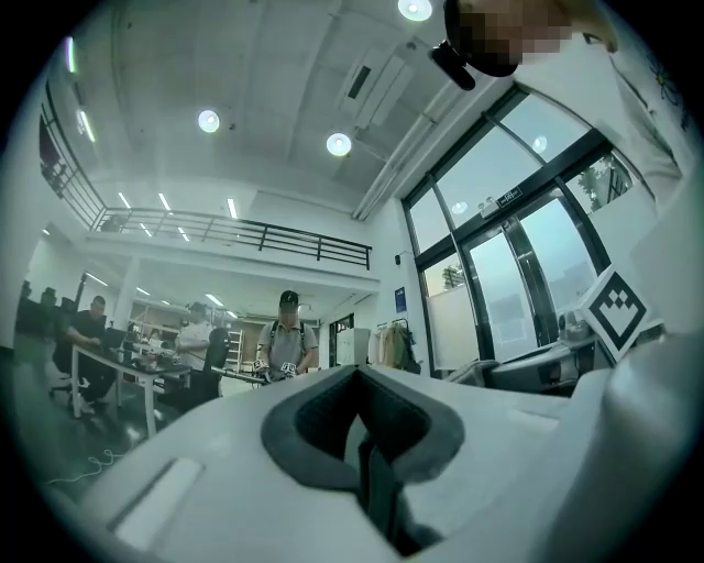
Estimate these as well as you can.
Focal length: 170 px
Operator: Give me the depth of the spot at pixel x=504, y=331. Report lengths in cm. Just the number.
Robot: 148
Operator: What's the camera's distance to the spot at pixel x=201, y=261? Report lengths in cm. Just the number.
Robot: 234
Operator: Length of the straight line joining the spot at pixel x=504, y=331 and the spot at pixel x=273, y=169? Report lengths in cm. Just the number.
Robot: 564
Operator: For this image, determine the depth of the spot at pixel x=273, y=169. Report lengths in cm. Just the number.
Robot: 362
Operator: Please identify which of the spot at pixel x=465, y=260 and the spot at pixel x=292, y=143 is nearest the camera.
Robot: spot at pixel x=465, y=260
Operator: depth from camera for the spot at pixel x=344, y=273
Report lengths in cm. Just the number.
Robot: 333
